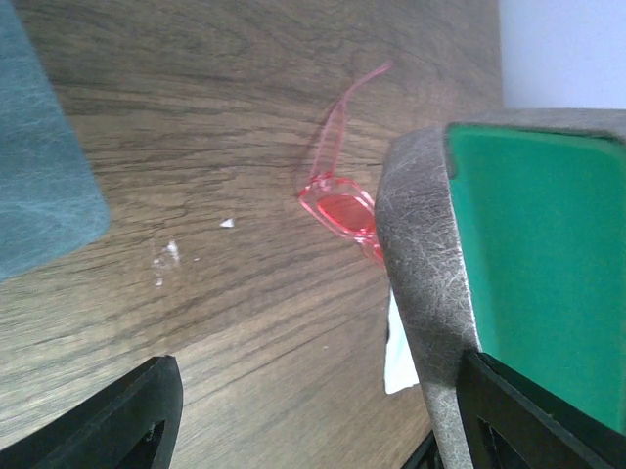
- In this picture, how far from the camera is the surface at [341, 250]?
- around 0.304 meters
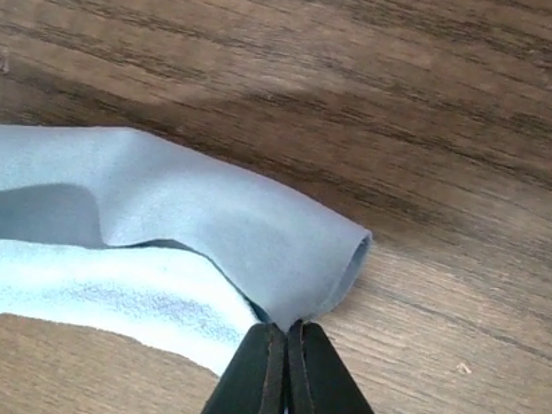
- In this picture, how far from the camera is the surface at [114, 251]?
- around 0.111 meters
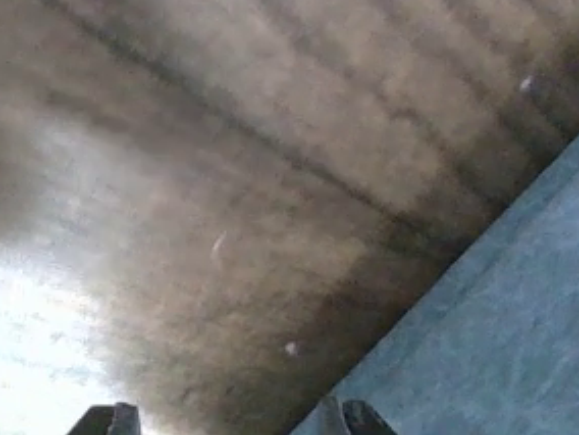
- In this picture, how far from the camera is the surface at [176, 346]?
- around 0.134 meters
